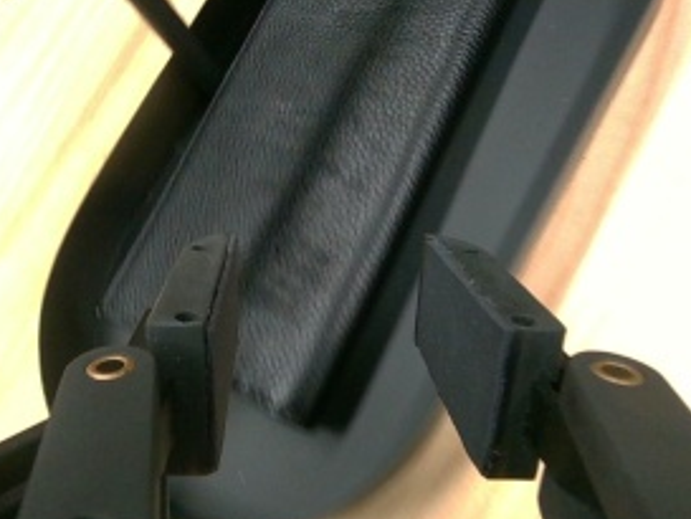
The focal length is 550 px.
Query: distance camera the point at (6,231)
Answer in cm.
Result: 26.0 centimetres.
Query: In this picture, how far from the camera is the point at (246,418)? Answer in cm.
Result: Its depth is about 19.2 centimetres.
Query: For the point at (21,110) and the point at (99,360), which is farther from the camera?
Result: The point at (21,110) is the more distant one.
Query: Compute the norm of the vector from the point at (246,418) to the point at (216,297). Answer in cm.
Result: Roughly 12.2 centimetres.
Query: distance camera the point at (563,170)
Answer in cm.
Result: Roughly 18.9 centimetres from the viewpoint.
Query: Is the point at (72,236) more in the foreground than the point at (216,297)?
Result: No.
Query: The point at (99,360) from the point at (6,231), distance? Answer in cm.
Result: approx 23.9 centimetres
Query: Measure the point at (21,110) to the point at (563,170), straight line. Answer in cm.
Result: ~27.9 centimetres
